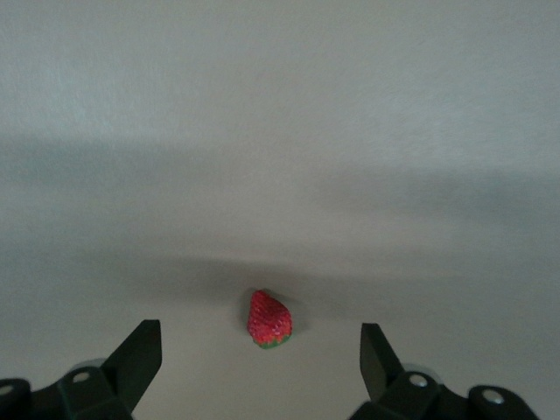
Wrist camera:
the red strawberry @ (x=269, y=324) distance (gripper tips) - 60 mm.
